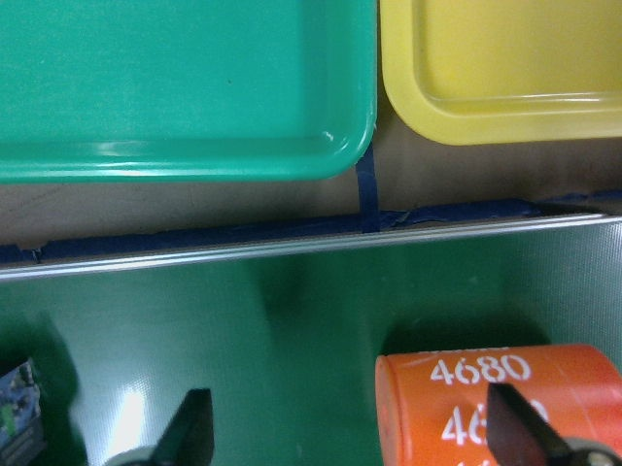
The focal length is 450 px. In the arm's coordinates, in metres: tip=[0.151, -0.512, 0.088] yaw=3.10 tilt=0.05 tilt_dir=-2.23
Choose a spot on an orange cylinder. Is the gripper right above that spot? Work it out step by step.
Orange cylinder: at (431, 393)
Spot straight below the gripper: (340, 368)
Error right in the picture ≈ 0.029 m
Error up in the picture ≈ 0.002 m
Picture right, in the arm's axes = (cos(yaw), sin(yaw)) = (cos(3.10), sin(3.10)) = (-0.999, 0.042)
Picture up, in the arm's axes = (-sin(yaw), cos(yaw)) = (-0.042, -0.999)
Move = error right * picture right + error up * picture up = 0.029 * (-0.999, 0.042) + 0.002 * (-0.042, -0.999) = (-0.029, -0.001) m
Goal = tip + move = (0.151, -0.512) + (-0.029, -0.001) = (0.122, -0.513) m
Distance to move = sqrt((-0.029)^2 + (-0.001)^2) = 0.029 m
Lined up (within 0.02 m)? 0.029 >= 0.02, so no
